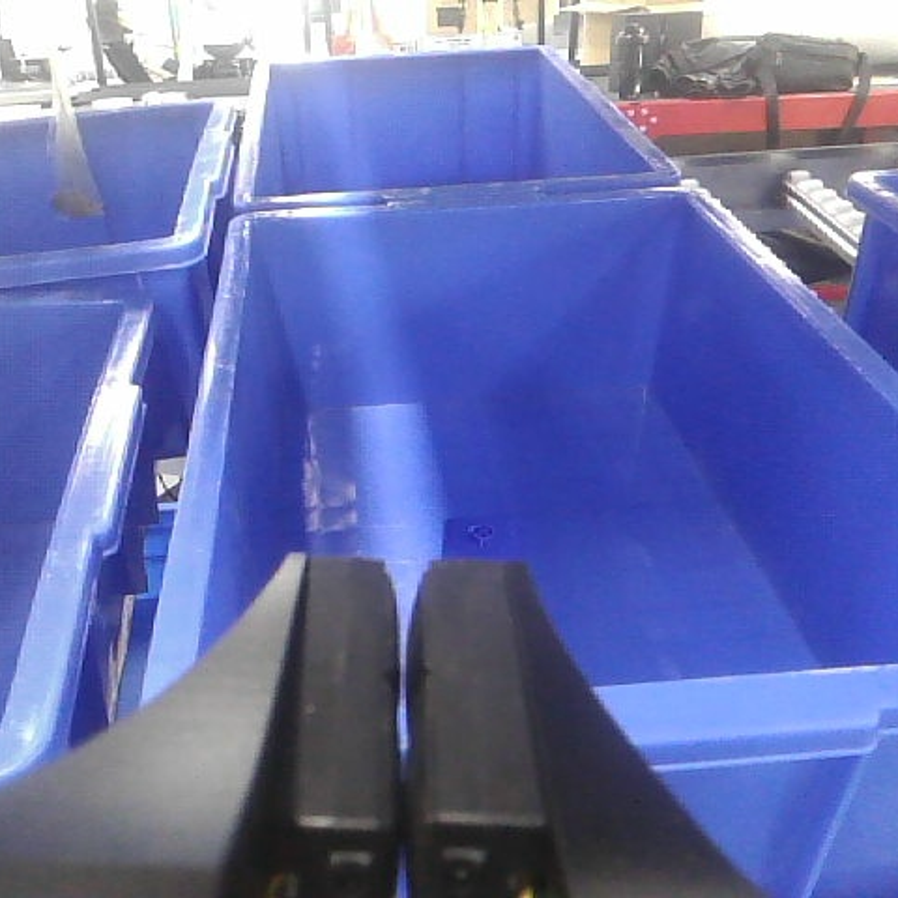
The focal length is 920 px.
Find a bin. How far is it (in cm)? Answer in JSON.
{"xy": [378, 130], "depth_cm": 111.5}
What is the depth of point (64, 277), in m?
0.575
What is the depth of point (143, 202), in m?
0.875
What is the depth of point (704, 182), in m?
1.187
